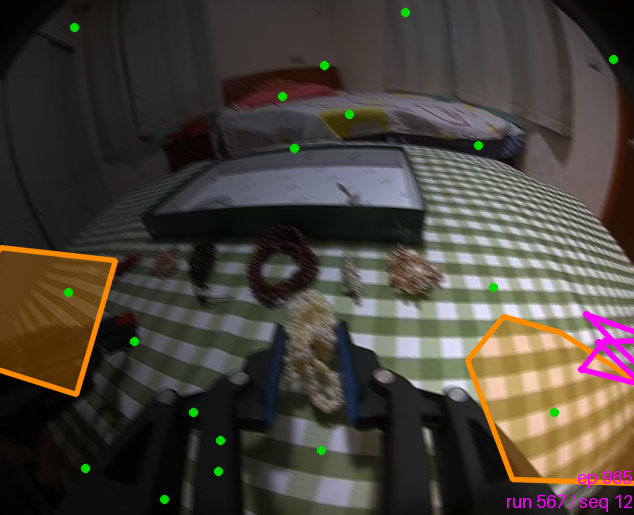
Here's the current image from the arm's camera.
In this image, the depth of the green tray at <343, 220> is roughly 7.9 inches.
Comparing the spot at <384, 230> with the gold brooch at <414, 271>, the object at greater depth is the spot at <384, 230>.
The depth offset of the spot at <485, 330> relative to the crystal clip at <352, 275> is -1.9 inches.
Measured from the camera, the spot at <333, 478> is 3.3 inches away.
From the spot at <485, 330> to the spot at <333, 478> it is 5.0 inches.
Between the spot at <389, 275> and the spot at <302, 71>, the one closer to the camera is the spot at <389, 275>.
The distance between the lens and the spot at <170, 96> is 63.5 inches.
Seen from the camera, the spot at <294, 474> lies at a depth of 3.4 inches.
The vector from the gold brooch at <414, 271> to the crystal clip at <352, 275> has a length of 1.8 inches.
